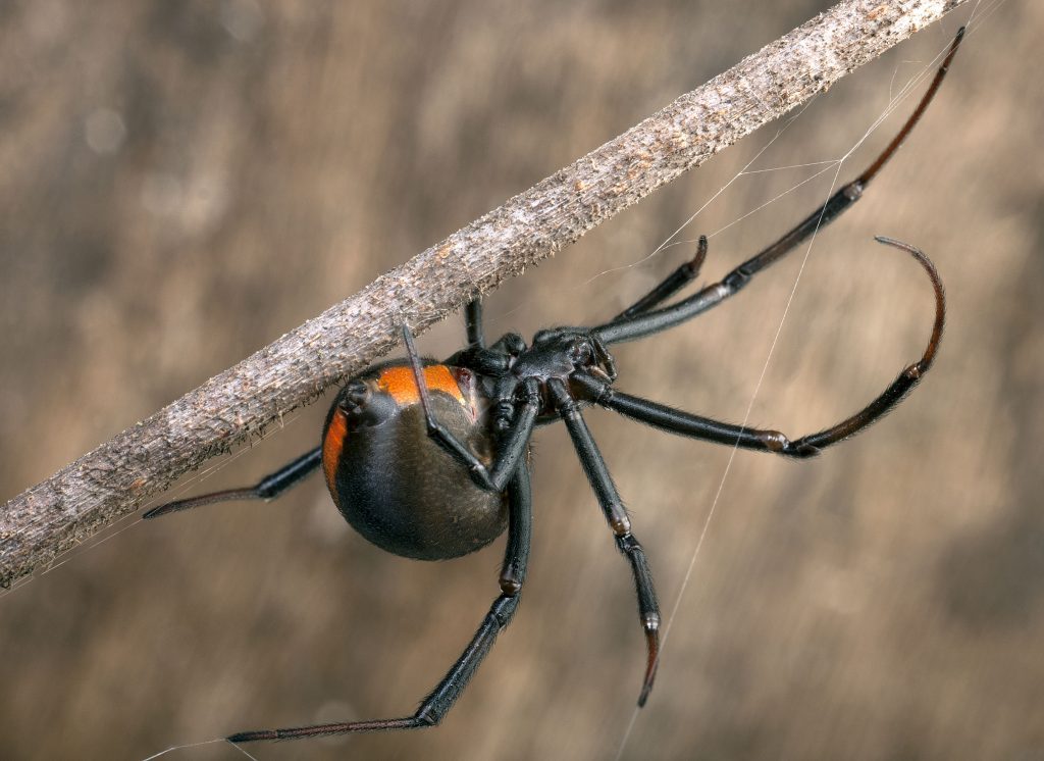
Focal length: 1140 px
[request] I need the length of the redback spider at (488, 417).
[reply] 36 millimeters
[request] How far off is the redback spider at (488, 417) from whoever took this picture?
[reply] 43 millimeters
